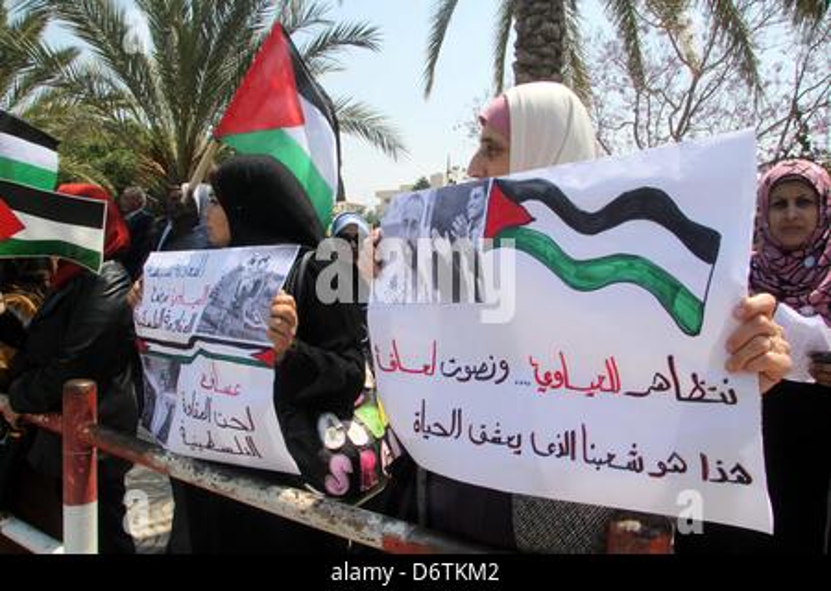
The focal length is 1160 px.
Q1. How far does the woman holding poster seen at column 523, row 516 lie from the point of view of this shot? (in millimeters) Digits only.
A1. 2072

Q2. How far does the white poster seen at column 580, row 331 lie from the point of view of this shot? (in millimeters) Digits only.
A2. 1989

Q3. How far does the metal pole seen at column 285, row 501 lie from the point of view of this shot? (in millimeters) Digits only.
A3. 2345

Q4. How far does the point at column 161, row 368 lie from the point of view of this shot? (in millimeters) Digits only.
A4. 2797

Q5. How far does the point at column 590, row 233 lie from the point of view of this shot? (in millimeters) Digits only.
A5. 2009

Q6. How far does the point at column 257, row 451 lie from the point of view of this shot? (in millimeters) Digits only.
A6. 2531

